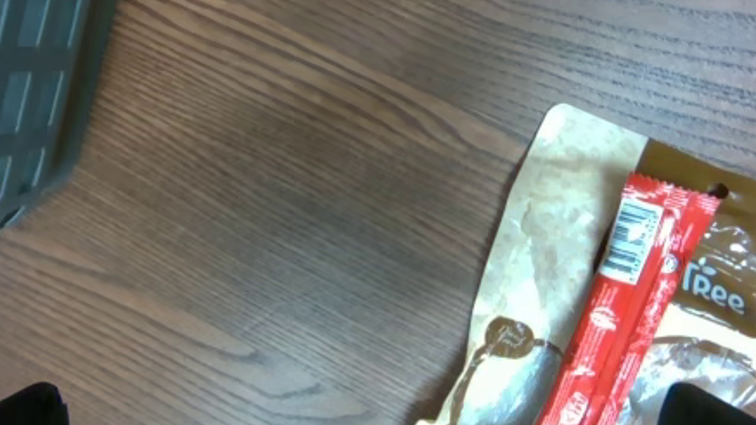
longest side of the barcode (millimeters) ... 32
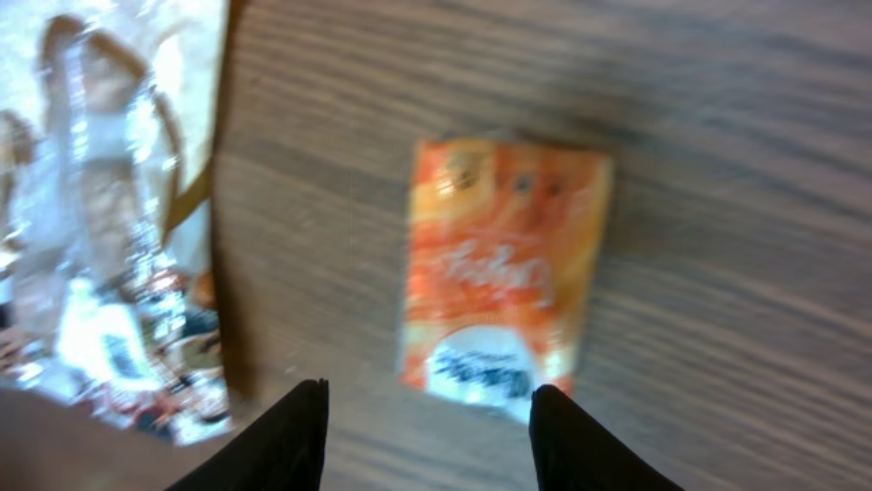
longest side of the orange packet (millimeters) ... 75
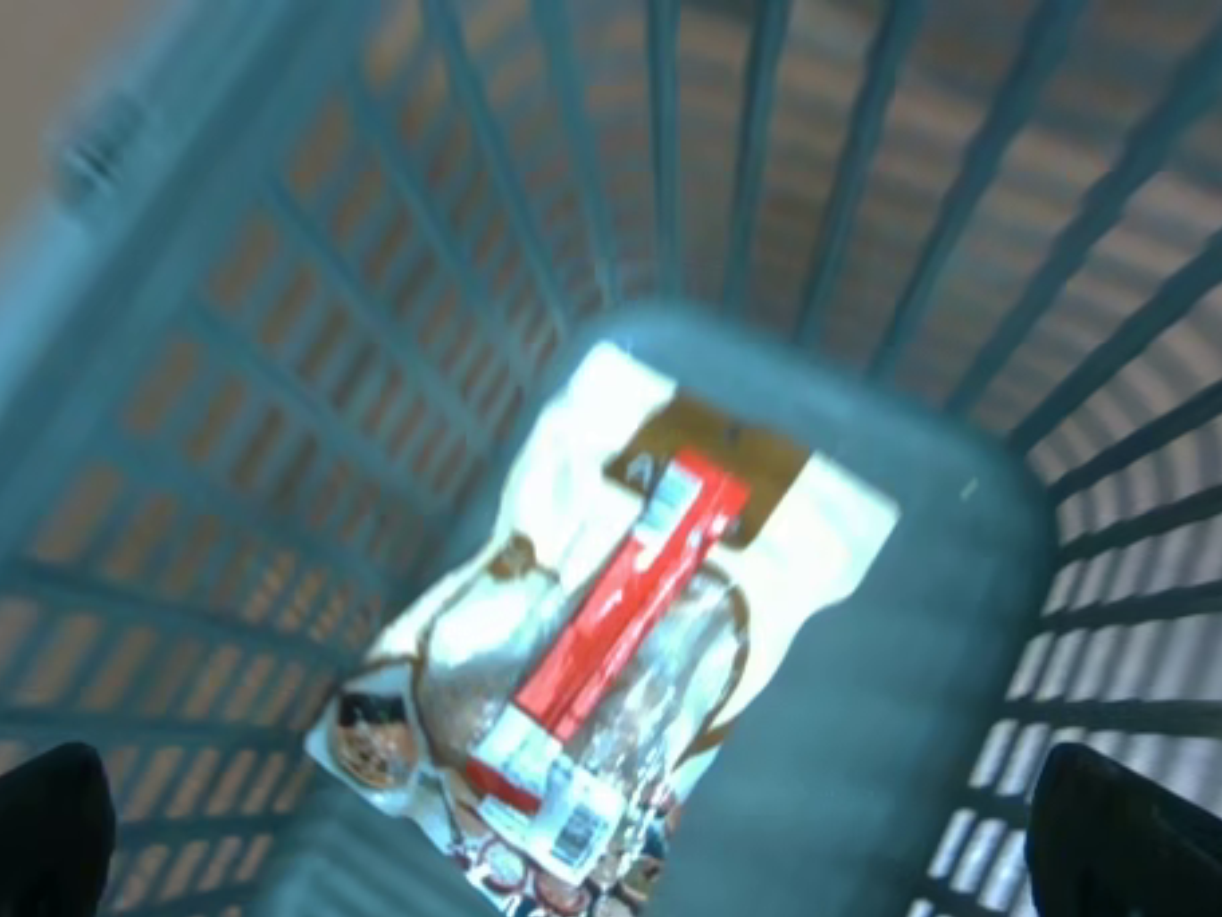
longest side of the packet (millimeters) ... 216
